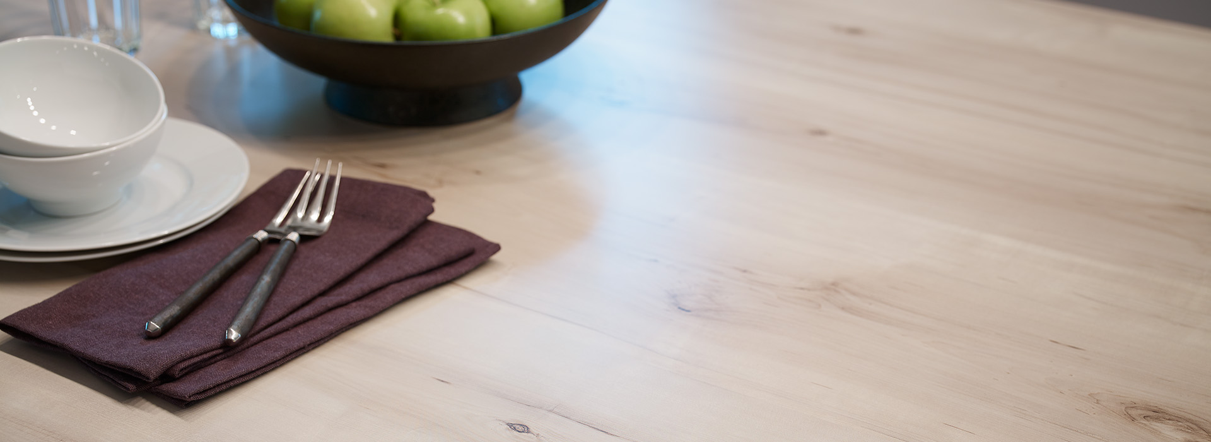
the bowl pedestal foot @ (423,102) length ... 17.0 cm.
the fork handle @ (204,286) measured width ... 1.1 cm.
